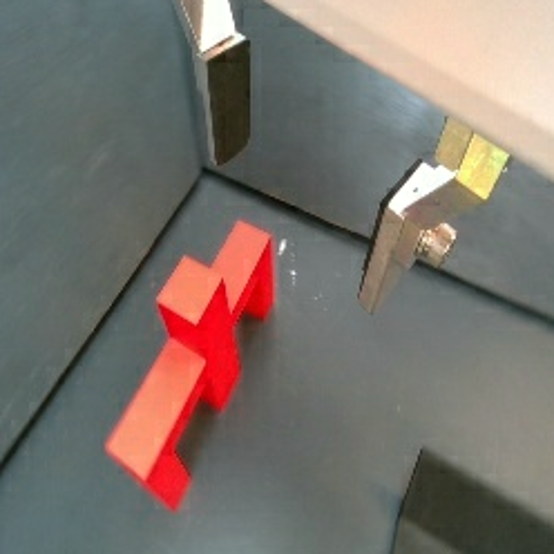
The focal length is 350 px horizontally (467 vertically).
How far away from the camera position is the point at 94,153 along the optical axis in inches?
12.83

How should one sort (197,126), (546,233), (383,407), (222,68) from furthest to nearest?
(197,126) > (546,233) > (383,407) > (222,68)

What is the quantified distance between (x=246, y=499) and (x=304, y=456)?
0.159 feet

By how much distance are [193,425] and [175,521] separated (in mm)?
53

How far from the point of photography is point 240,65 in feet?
0.49

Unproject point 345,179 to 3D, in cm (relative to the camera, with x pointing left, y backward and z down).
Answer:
(-6.9, -35.8, -7.4)

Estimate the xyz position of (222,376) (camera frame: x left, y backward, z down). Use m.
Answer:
(0.041, -0.262, 0.056)

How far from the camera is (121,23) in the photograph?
0.36 meters

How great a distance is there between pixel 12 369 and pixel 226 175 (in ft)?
0.81

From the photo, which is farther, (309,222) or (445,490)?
(309,222)

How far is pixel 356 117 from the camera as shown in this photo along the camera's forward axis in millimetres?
349

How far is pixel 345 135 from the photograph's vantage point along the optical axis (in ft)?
1.16

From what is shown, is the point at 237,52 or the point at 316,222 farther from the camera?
the point at 316,222

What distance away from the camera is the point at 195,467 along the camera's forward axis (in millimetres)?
261

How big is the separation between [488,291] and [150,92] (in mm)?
371

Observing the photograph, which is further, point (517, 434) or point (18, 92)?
point (18, 92)

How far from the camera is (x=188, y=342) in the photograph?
0.23m

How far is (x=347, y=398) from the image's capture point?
28.4cm

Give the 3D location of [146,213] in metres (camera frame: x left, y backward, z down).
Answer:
(0.133, -0.354, -0.049)

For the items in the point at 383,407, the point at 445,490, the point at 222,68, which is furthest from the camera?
the point at 383,407

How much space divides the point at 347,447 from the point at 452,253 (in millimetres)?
172

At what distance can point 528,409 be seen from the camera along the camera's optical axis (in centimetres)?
27.6

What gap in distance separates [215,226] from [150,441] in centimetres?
20.6
